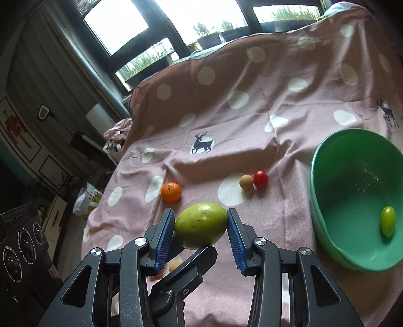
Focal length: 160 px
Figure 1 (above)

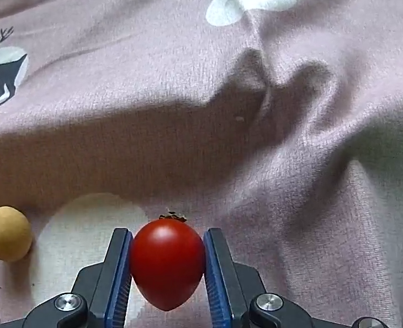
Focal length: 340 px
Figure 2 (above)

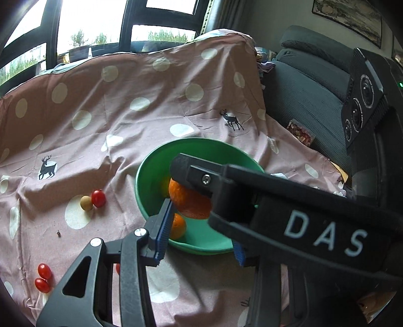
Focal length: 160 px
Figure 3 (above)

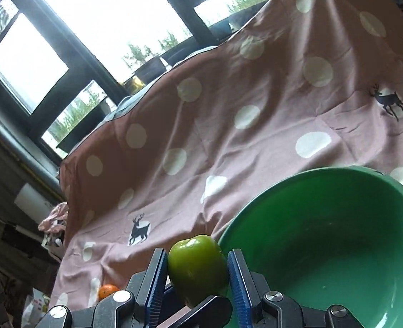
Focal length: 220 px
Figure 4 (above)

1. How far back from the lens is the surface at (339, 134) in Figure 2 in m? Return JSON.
{"estimate_m": 0.121}
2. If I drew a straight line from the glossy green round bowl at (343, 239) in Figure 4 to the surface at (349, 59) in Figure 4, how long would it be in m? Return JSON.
{"estimate_m": 0.362}
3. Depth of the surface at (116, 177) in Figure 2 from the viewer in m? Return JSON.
{"estimate_m": 0.159}
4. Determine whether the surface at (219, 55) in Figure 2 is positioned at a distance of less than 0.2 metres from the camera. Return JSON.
{"estimate": true}
